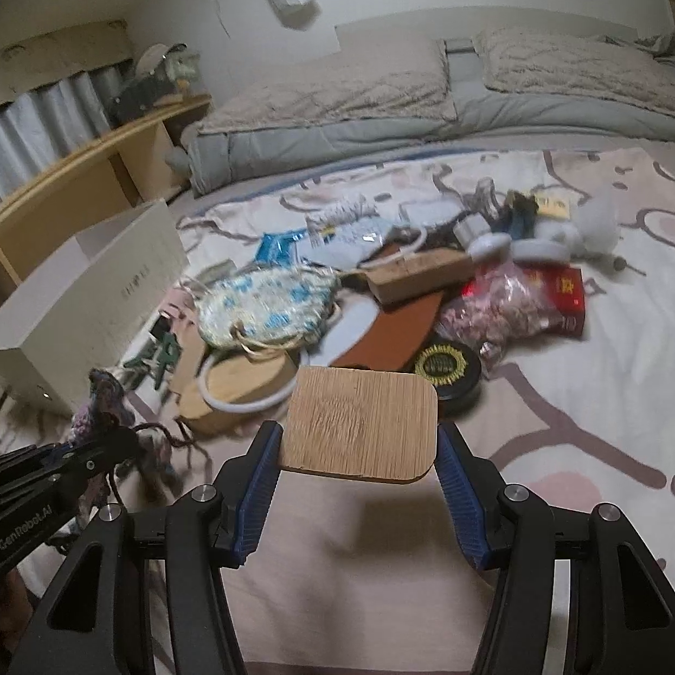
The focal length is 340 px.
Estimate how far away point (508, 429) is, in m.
0.163
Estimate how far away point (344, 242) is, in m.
0.309
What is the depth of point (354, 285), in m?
0.292
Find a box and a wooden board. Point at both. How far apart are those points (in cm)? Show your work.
Box: at (72, 319), depth ~ 25.0 cm
Wooden board: at (355, 424), depth ~ 11.3 cm
Gap in the image plane ~ 29.8 cm
Depth gap = 25.0 - 11.3 = 13.7 cm
Distance = sqrt(gap in the image plane**2 + depth gap**2) = sqrt(29.8**2 + 13.7**2) = 32.8 cm
